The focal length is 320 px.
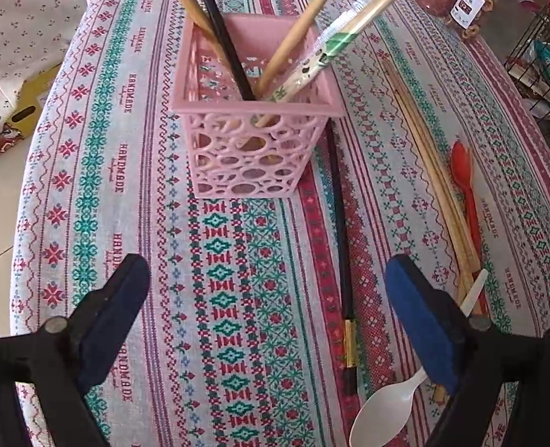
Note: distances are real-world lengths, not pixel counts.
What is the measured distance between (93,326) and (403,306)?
0.090m

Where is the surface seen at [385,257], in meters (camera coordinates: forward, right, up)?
(0.218, 0.078, -0.026)

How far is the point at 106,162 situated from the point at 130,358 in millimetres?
137

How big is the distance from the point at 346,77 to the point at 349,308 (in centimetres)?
20.8

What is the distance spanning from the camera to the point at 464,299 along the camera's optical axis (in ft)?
0.659

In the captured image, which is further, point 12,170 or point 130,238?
point 12,170

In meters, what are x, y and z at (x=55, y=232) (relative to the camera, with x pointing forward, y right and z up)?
(0.182, -0.149, -0.012)

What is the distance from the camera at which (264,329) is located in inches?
7.43

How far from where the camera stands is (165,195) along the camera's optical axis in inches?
8.17

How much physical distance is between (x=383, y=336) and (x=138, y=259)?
0.167 meters

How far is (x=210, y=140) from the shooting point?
153mm

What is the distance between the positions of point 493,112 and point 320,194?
0.269 m

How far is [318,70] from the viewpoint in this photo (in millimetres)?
137

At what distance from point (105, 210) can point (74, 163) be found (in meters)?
0.049

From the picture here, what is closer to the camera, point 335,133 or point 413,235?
point 413,235

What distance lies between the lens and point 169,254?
195 millimetres

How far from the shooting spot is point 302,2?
30.8 centimetres

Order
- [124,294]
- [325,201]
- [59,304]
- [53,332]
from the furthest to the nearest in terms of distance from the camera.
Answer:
[325,201]
[59,304]
[124,294]
[53,332]

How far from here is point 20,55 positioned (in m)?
0.375

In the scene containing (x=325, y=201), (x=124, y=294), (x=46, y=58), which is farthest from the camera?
(x=46, y=58)

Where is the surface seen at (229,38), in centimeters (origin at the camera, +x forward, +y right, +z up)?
(15.0, -2.5, 9.9)

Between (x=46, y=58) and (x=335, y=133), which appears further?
(x=46, y=58)

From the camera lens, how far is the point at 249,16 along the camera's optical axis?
0.148m
